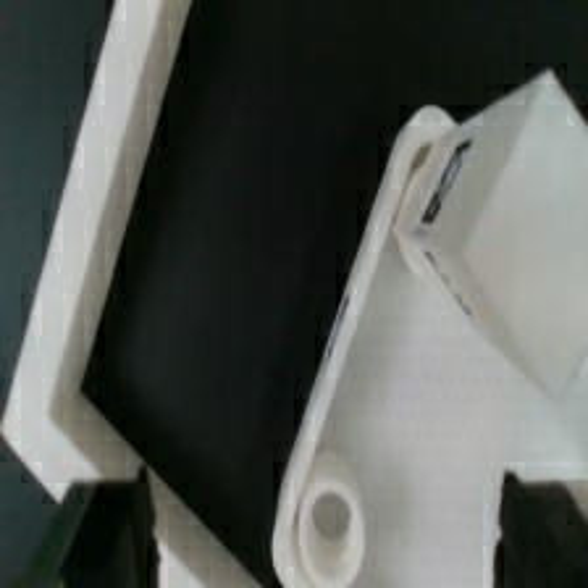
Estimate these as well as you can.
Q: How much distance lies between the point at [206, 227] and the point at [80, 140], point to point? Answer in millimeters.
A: 66
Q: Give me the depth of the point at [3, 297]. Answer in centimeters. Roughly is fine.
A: 24
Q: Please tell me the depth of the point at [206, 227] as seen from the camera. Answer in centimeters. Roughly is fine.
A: 23
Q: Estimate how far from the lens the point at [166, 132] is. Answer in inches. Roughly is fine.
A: 9
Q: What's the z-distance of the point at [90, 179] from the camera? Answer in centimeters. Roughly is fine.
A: 21
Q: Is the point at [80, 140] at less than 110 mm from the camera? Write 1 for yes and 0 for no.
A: 0
